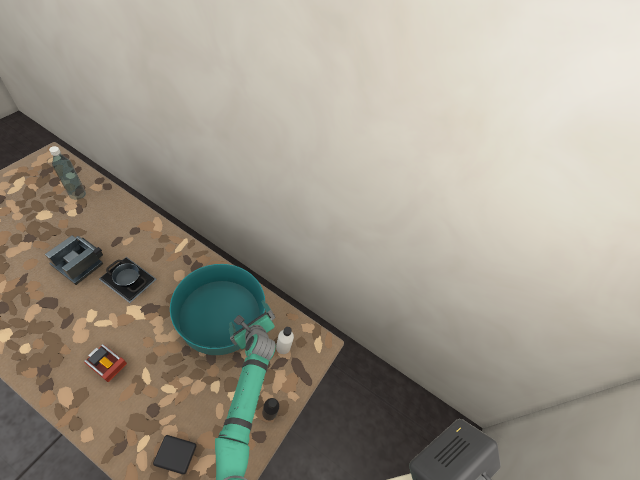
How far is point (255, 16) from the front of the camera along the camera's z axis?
1298 mm

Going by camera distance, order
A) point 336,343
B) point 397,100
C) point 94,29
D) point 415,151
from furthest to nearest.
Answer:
point 94,29, point 336,343, point 415,151, point 397,100

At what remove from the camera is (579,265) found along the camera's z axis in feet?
4.055

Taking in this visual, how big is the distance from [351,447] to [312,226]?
4.170 ft

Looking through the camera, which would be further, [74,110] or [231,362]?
[74,110]

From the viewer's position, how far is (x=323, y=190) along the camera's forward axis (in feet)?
5.550

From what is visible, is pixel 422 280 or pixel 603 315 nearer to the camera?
pixel 603 315

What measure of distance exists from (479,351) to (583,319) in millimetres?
556

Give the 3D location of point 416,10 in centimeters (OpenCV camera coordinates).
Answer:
(25.7, -61.2, 101.1)

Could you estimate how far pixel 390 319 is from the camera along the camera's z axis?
6.837ft

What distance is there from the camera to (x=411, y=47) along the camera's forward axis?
3.544 feet

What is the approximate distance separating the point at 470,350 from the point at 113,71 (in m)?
2.326

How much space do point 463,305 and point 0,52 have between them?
338.0 centimetres

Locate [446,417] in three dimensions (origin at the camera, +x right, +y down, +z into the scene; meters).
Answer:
(0.772, 1.083, 2.312)

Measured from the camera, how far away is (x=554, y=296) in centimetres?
137.2

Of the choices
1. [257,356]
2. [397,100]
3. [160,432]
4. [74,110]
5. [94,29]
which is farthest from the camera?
[74,110]

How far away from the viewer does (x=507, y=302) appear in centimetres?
151.9

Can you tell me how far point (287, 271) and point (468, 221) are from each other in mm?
1285

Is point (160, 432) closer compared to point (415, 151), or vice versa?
point (415, 151)

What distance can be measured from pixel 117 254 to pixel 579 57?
183.7 centimetres

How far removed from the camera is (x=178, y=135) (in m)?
2.053

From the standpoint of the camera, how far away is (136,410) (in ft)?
4.620

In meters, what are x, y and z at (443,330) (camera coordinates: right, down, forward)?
(0.613, 0.449, 1.880)
